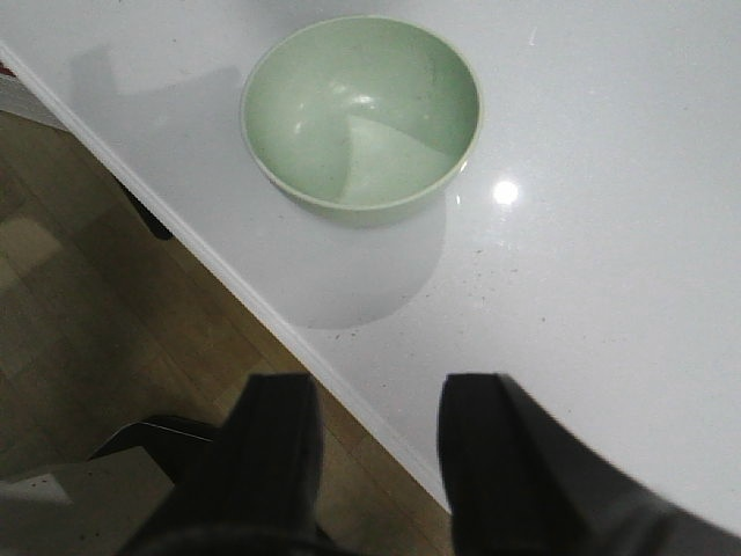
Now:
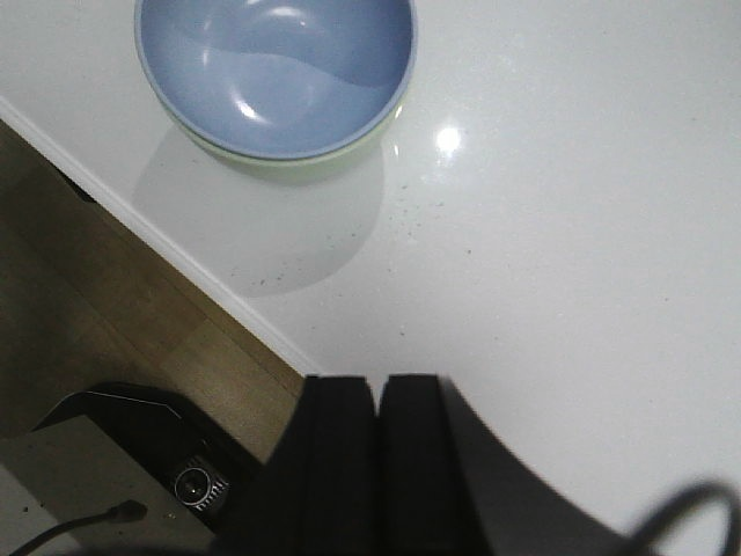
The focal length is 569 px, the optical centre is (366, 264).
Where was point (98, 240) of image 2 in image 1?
[166, 276]
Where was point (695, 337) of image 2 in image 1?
out of view
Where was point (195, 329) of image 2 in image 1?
[249, 367]
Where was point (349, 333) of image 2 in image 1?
[410, 380]
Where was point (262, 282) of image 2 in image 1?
[329, 325]
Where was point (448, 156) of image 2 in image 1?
[513, 213]
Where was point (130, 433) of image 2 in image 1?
[181, 467]
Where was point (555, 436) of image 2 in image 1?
hidden
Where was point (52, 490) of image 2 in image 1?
[108, 517]
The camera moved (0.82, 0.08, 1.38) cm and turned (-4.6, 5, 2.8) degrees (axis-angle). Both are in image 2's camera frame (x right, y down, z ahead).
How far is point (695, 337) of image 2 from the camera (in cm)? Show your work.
In image 1: out of view, so can't triangulate
Depth ≈ 31.1 cm
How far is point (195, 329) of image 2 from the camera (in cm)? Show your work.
In image 1: (249, 367)
Lens distortion: small
Corrected for the turn = (249, 367) rotated by (4.6, -5, -2.8) degrees = (202, 329)
Shift in x = 202 − 195 = 7 px, too small to triangulate
Depth ≈ 107.0 cm
